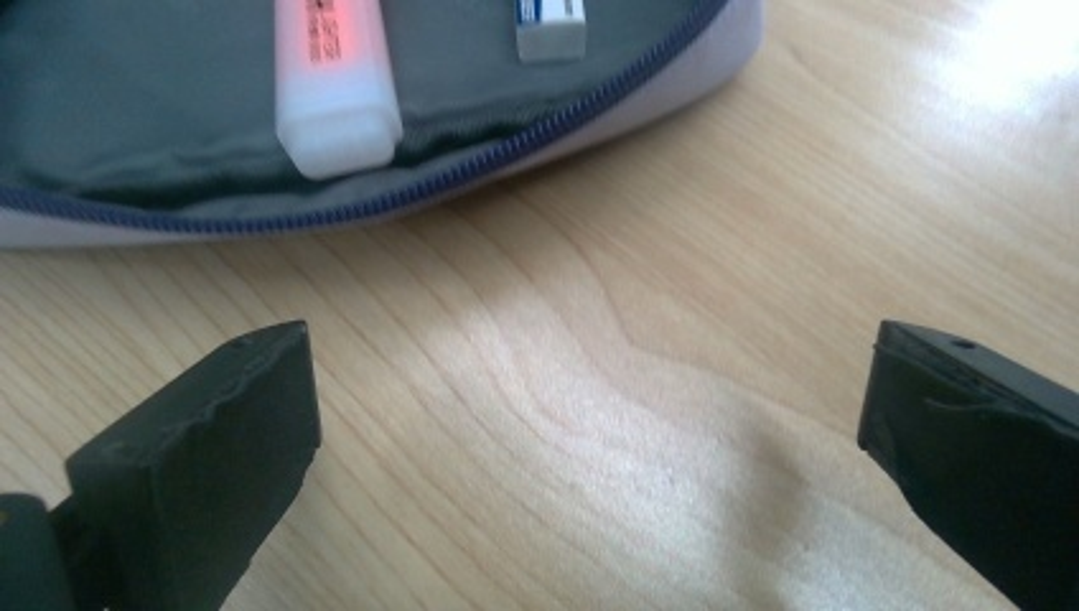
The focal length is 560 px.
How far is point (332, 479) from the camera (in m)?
0.108
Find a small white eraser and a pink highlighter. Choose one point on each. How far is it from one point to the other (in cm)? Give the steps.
Small white eraser: at (553, 29), depth ≈ 14.3 cm
Pink highlighter: at (339, 113), depth ≈ 11.4 cm
Gap across the image ≈ 5.5 cm
Depth gap = 14.3 - 11.4 = 2.9 cm
Distance = √(gap across the image² + depth gap²) = √(5.5² + 2.9²) = 6.2 cm
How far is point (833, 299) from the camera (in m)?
0.129
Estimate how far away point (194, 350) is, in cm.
11.9
